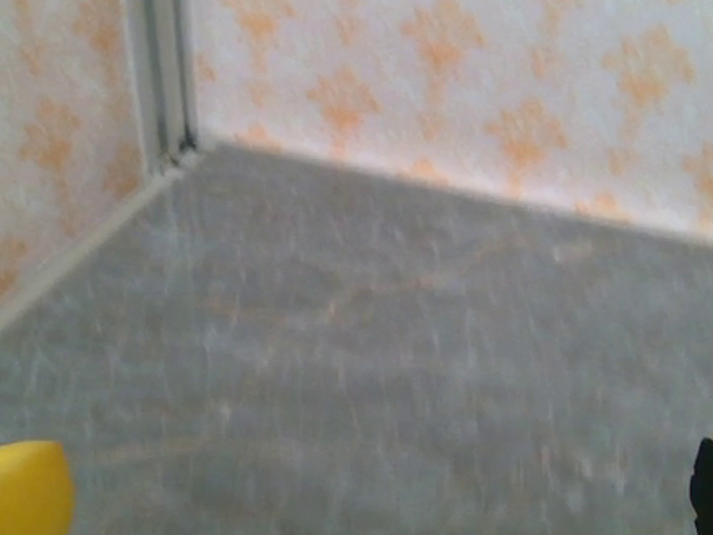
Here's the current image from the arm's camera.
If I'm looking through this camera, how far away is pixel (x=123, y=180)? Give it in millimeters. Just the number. 513
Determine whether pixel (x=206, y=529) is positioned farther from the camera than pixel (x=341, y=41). No.
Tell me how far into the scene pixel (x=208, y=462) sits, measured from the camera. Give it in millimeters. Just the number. 268
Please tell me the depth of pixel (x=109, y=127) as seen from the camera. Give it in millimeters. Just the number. 480
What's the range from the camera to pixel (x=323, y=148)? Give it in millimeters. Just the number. 523
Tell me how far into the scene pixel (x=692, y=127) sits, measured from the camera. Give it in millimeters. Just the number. 432
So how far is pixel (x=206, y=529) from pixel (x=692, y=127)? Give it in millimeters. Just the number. 397
